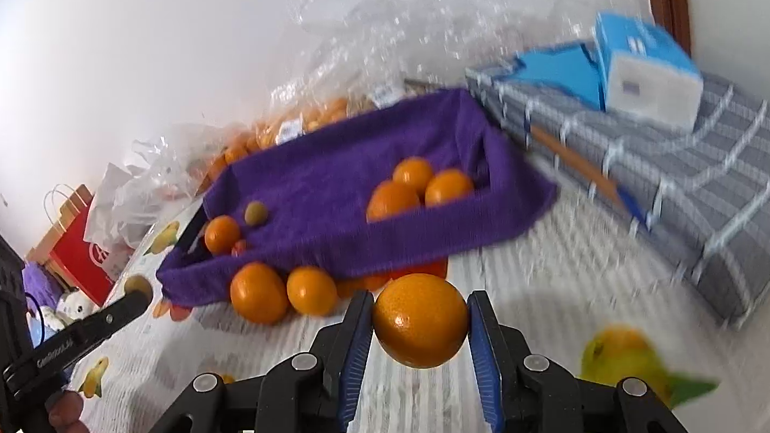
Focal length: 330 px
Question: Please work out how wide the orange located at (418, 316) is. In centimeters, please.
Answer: 3.4

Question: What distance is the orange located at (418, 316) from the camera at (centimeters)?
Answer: 10.5

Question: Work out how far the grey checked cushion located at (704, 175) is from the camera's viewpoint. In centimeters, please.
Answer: 16.5

